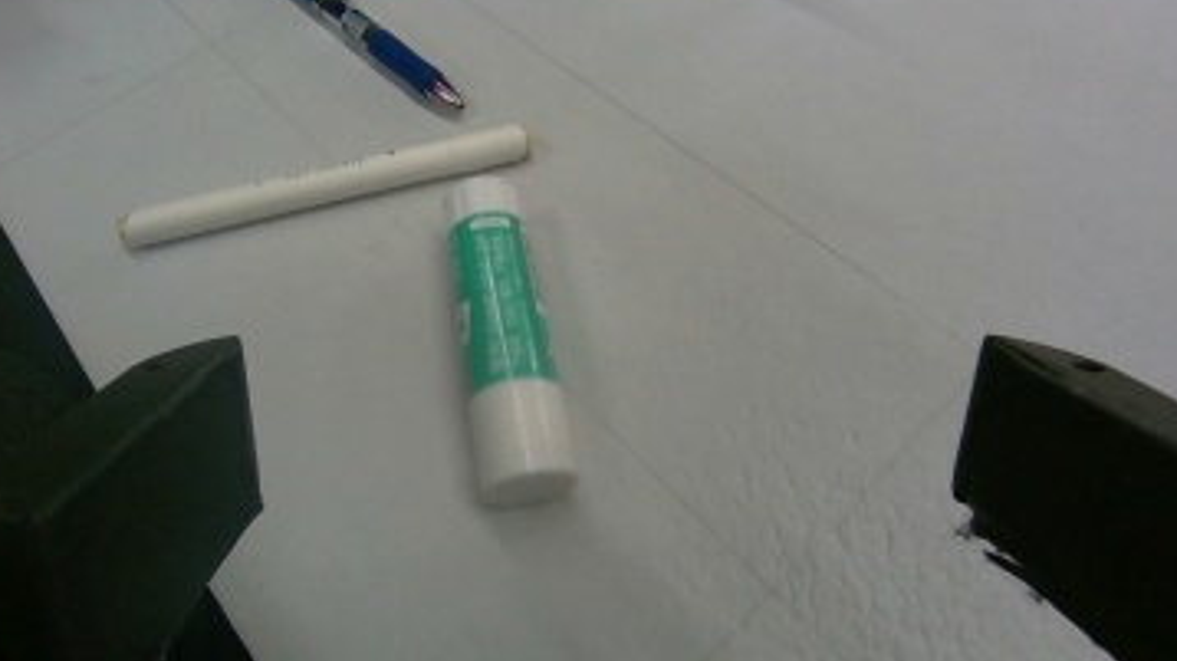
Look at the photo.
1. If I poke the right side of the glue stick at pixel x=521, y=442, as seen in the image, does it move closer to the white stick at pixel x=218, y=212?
yes
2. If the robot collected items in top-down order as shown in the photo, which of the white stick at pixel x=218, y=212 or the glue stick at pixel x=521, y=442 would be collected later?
the glue stick
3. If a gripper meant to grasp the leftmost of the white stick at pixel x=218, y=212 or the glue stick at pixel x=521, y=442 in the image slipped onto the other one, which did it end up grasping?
the glue stick
